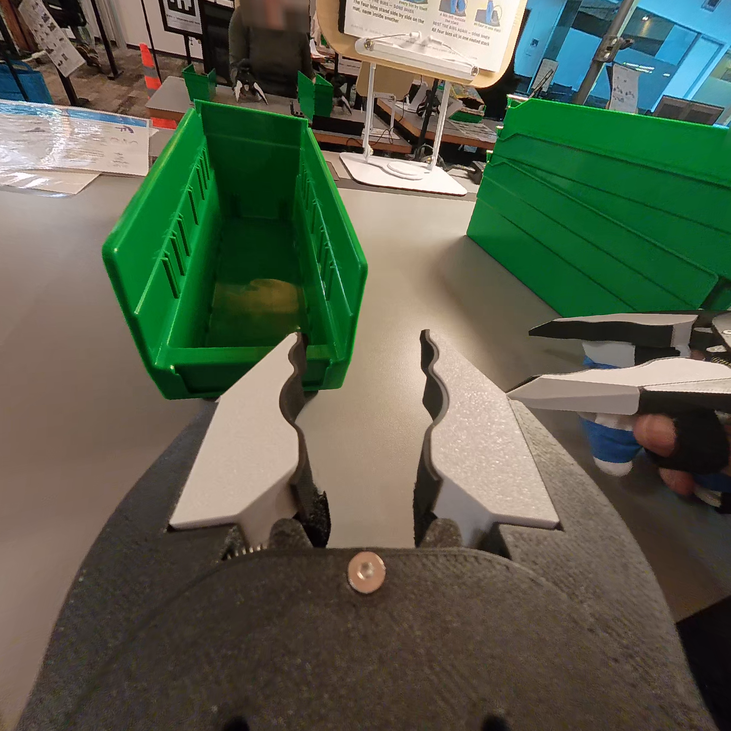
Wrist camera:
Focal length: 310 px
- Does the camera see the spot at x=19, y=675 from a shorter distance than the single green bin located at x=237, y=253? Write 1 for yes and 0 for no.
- 1
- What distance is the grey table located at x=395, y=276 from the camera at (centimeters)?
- 33.9 cm
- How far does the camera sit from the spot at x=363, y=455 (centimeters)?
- 19.1 cm
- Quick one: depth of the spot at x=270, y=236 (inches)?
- 13.7 in
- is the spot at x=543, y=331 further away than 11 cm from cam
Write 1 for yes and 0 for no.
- 1
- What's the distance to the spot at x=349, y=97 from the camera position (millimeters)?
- 2178 mm
